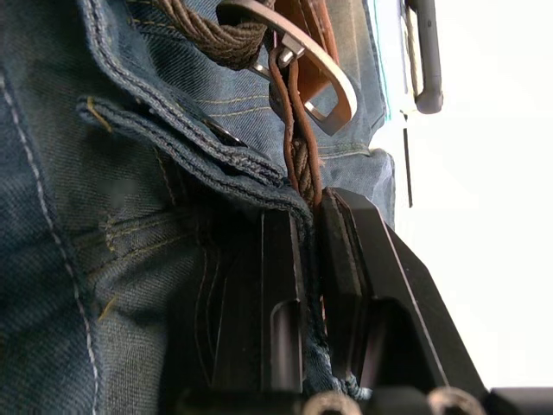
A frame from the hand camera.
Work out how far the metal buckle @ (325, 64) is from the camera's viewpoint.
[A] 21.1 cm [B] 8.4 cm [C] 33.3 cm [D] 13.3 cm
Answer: B
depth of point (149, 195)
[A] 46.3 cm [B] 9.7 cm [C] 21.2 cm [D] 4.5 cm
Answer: B
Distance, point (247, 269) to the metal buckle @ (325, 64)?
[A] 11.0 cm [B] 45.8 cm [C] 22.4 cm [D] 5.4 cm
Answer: D
